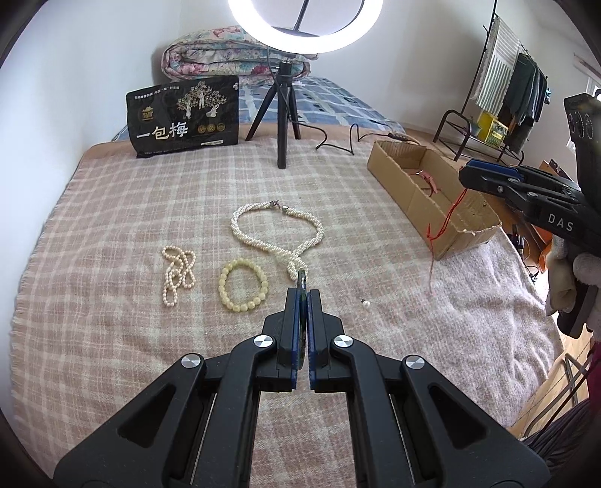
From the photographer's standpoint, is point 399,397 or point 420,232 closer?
point 399,397

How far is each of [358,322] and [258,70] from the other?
3.682ft

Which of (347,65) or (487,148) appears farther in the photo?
(487,148)

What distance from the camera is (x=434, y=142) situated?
1.709 meters

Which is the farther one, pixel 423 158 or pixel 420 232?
pixel 423 158

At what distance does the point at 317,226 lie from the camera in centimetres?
31.0

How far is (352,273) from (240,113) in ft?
1.968

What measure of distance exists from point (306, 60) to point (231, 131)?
0.811 meters

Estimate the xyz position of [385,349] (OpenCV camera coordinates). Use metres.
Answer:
(0.088, 0.118, 0.210)

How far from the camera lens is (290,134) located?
510mm

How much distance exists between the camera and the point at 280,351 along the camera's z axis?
0.243ft

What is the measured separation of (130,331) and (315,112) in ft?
2.540

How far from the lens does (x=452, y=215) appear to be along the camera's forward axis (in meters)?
0.379

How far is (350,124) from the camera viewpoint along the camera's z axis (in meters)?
0.669

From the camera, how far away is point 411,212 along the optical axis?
1.126 feet

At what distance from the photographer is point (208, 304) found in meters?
0.218

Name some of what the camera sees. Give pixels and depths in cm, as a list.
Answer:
- checked blanket (113, 225): 25.5 cm

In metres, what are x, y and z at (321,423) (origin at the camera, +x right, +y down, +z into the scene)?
(0.018, 0.166, 0.156)
